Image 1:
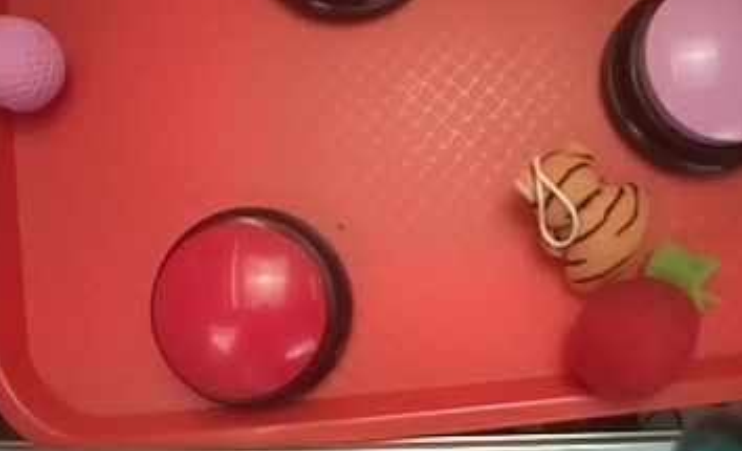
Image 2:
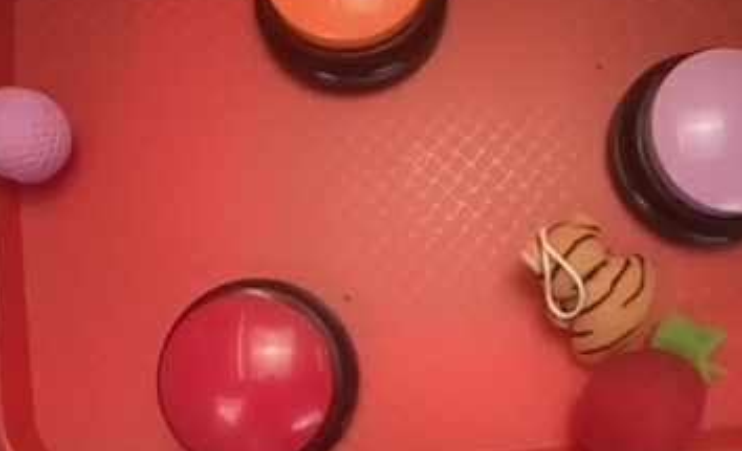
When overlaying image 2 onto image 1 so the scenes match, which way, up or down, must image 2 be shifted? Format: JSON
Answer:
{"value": "up"}
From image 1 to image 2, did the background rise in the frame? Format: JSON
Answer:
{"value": "no"}
